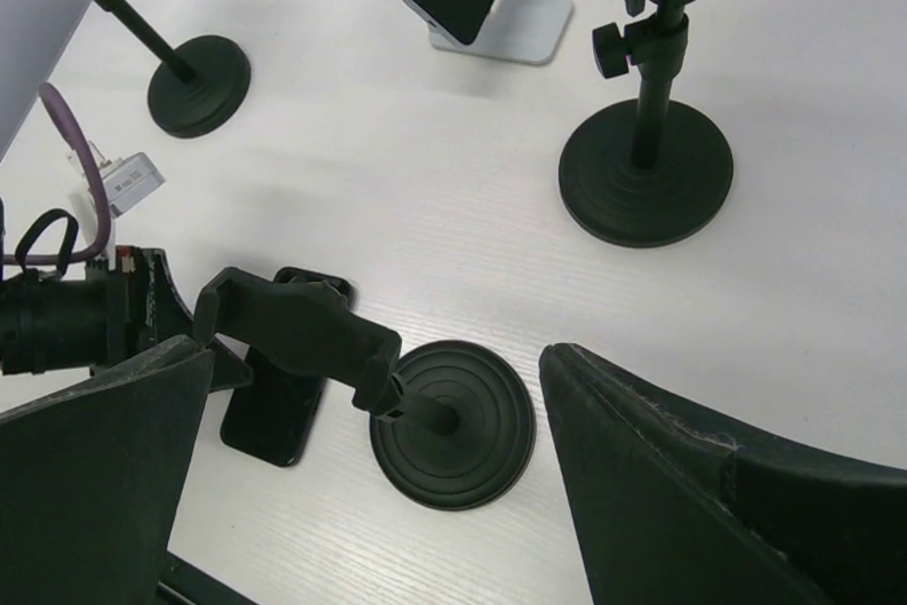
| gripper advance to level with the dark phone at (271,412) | 4.8 inches. |
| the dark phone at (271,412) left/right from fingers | Left by 3.2 inches. |
